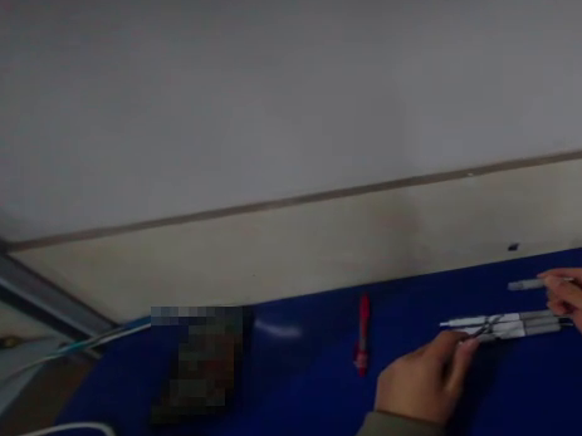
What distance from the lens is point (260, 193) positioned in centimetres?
46.5

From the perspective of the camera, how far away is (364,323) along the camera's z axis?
50.7 centimetres

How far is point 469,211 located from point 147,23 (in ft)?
1.27

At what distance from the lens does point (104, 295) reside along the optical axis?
670mm

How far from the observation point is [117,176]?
0.49 metres

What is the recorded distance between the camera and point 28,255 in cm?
63.2

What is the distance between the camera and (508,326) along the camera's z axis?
0.40 meters

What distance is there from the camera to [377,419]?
34.7 cm

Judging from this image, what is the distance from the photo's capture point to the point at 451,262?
52.8cm

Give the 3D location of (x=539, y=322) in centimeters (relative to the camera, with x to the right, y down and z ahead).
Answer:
(26.0, 15.6, 39.0)

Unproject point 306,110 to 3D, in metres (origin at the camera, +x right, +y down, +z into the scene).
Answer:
(0.015, -0.132, 0.403)

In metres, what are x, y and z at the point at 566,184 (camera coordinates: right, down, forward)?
(0.323, -0.055, 0.423)

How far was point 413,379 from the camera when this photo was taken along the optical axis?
343 mm

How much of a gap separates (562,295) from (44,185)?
0.53m
